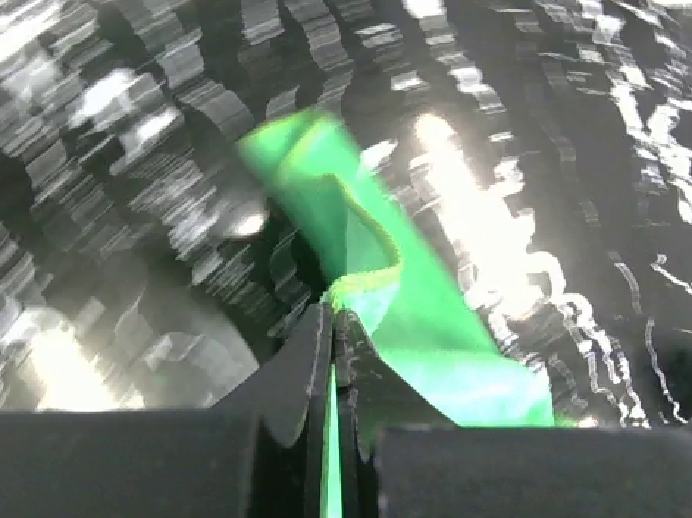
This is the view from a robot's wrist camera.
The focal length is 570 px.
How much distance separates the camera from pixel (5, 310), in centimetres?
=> 28.6 cm
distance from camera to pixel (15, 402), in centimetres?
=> 29.0 cm
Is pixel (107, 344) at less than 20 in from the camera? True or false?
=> True
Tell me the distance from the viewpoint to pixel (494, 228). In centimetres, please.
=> 36.4 cm
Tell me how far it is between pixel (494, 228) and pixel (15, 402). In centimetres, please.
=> 28.9 cm
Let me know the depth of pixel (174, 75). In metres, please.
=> 0.300 m
